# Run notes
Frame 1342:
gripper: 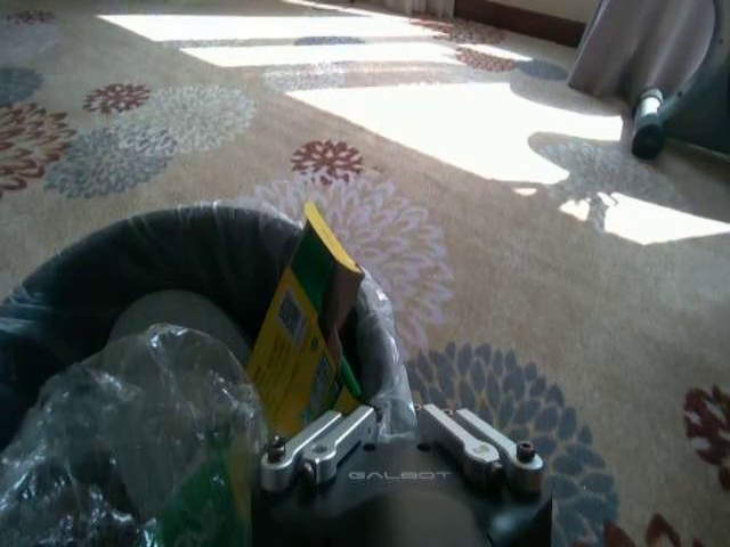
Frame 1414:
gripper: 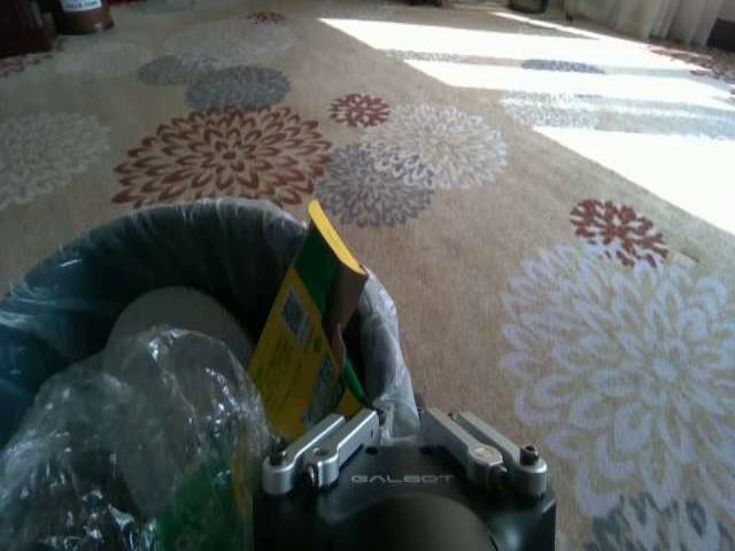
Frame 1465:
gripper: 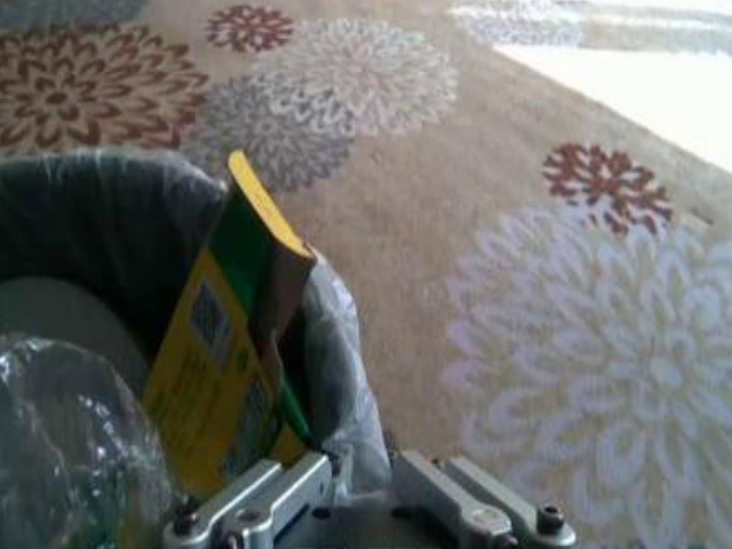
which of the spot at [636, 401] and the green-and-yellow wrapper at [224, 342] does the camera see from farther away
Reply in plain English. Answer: The spot at [636, 401] is the farther one.
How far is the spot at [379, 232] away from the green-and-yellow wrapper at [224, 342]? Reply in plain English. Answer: Around 65.8 cm, point to point.
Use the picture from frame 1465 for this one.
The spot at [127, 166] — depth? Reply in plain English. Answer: I'd estimate 19.7 cm.
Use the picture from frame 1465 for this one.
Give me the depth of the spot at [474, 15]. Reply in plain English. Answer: The spot at [474, 15] sits about 139.4 cm away.
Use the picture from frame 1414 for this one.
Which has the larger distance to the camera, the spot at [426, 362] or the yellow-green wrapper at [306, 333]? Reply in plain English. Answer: I'd go with the spot at [426, 362].
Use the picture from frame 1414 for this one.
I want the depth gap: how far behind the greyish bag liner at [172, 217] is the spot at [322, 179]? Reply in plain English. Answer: 77.7 cm more distance.
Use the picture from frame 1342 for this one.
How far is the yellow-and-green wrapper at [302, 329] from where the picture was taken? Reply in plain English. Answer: I'd estimate 18.5 cm.
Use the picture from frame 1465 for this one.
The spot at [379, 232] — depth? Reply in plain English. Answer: That's 83.3 cm.
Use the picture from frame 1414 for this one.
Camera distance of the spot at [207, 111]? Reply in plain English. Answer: Depth: 121.1 cm.
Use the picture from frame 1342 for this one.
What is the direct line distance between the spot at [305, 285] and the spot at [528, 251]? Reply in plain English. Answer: approx 82.7 cm
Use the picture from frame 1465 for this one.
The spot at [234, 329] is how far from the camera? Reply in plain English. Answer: 17.9 cm from the camera.
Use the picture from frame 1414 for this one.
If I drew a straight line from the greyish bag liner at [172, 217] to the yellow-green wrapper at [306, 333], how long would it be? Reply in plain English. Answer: Roughly 9.5 cm.
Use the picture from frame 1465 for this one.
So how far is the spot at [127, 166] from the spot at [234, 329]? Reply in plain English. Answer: I get 6.6 cm.
